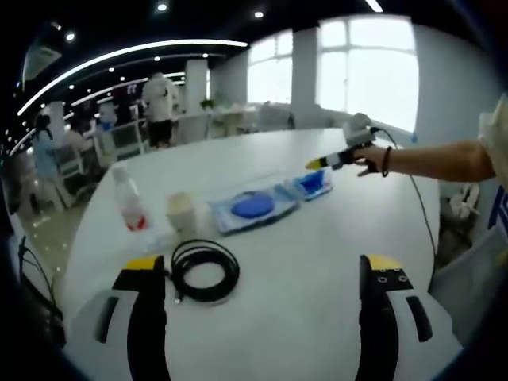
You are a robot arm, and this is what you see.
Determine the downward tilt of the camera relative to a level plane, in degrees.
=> 31 deg
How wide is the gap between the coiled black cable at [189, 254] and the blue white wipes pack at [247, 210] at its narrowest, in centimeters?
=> 3.2cm
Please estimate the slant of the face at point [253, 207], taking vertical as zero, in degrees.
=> 88 deg
